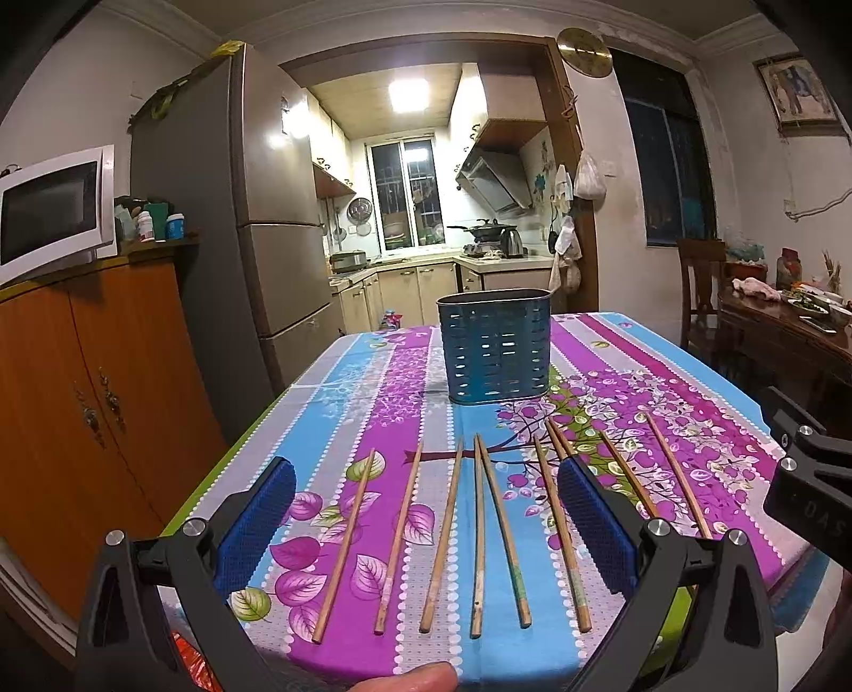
Need depth of the grey fridge seen at (256, 213) from the camera.
31.8 in
4 in of clearance, enough for the dark blue perforated utensil holder seen at (496, 346)? Reply YES or NO.
NO
Is the dark blue perforated utensil holder seen at (496, 346) or the flowered tablecloth seen at (368, 384) the nearer one?
The dark blue perforated utensil holder
